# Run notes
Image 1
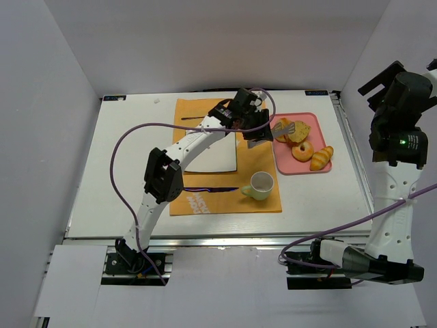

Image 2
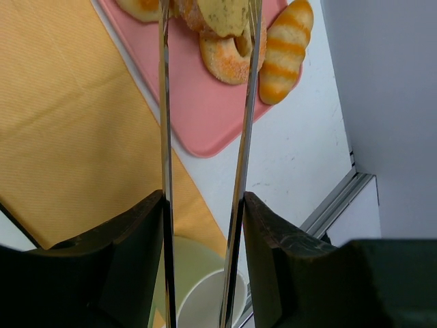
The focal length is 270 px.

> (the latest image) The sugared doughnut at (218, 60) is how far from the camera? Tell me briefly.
Close to 28.5 cm.
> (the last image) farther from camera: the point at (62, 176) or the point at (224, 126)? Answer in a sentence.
The point at (224, 126) is further away.
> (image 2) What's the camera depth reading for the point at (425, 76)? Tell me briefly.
About 41.7 cm from the camera.
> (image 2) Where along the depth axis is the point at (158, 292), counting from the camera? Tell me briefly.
27.9 cm.
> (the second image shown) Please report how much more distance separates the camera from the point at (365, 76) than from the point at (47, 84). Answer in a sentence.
It's 23.9 cm deeper.
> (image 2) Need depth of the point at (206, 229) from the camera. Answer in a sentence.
The point at (206, 229) sits about 35.2 cm away.
